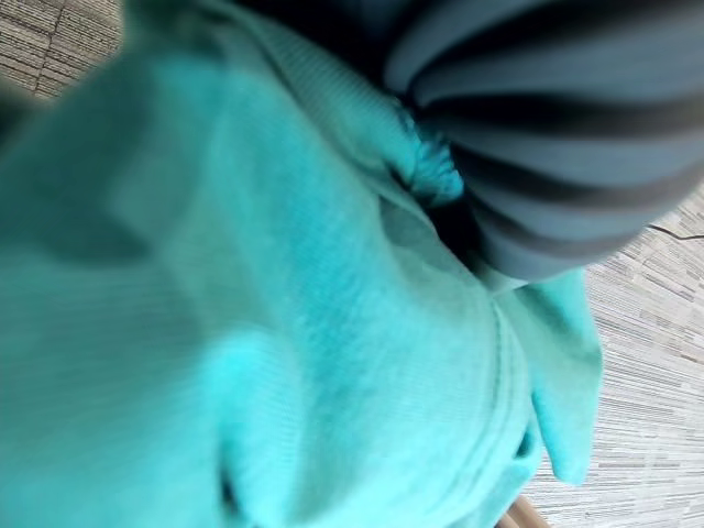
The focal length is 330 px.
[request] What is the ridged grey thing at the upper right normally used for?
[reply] It looks like a gripper's finger, which is normally used for grasping and holding objects.
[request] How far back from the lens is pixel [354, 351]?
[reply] In camera coordinates, pixel [354, 351] has a depth of 61 mm.
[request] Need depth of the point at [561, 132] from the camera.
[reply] From the viewpoint of this photo, the point at [561, 132] is 56 mm away.
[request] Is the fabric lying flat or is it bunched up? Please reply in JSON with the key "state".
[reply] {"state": "bunched up"}
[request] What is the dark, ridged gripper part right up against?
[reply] It is right up against a teal piece of fabric.
